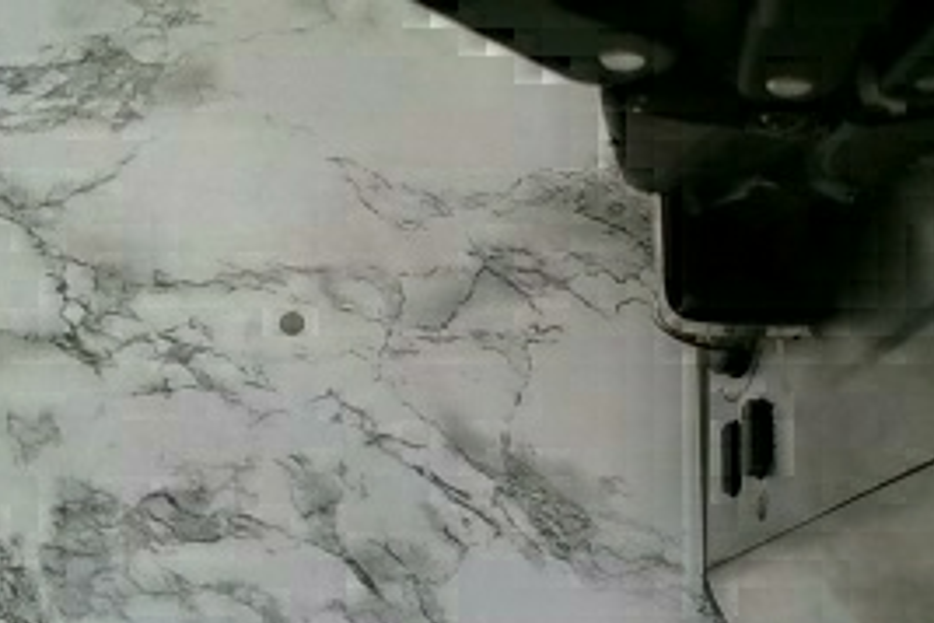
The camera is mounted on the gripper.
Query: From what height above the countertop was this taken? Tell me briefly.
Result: The camera is 260mm above the countertop.
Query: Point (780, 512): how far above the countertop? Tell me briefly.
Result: Measured up from the countertop, point (780, 512) is at 69mm.
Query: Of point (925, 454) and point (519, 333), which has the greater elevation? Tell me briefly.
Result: Of point (925, 454) and point (519, 333), point (925, 454) is higher.
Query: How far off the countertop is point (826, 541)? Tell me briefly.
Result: Point (826, 541) is 84mm above the countertop.
